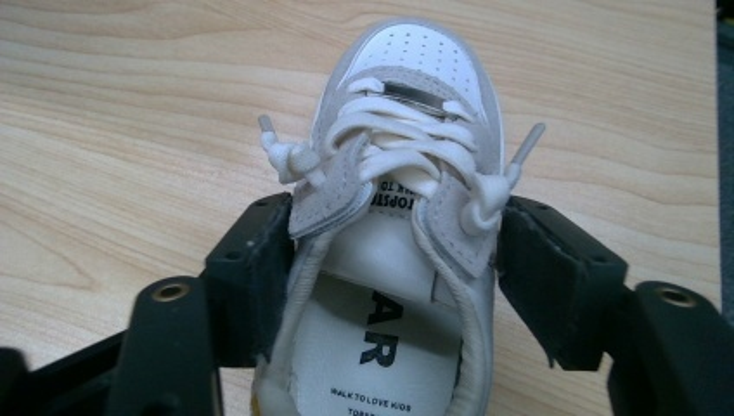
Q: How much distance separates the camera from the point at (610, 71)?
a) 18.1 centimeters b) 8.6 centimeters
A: a) 18.1 centimeters
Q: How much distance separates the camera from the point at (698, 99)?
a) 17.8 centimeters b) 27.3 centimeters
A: a) 17.8 centimeters
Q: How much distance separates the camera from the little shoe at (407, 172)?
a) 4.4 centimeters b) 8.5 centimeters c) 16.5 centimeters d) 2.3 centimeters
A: b) 8.5 centimeters
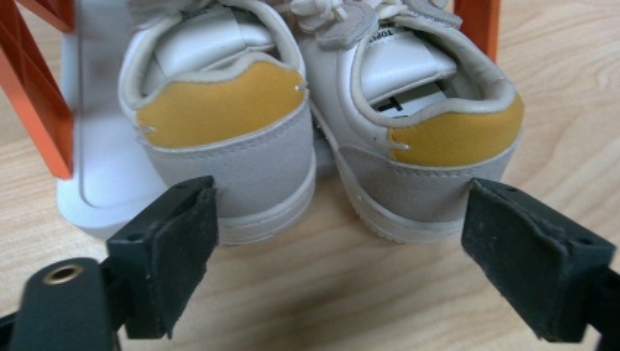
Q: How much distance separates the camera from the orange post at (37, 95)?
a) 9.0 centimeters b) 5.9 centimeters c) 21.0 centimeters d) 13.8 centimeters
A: d) 13.8 centimeters
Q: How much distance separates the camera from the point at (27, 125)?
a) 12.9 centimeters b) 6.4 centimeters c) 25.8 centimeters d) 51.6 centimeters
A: a) 12.9 centimeters
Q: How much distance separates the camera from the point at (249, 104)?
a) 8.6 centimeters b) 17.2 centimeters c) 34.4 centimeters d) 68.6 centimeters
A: a) 8.6 centimeters
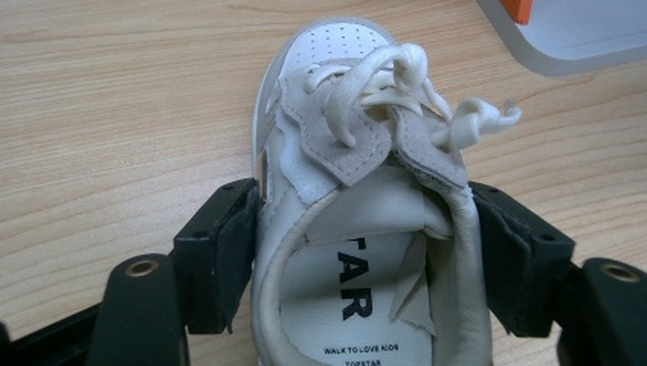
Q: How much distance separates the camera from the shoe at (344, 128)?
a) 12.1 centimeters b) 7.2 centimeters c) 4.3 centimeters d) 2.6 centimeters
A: b) 7.2 centimeters
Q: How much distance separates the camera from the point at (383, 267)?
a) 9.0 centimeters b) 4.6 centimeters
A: a) 9.0 centimeters
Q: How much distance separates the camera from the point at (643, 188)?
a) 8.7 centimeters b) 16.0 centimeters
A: b) 16.0 centimeters
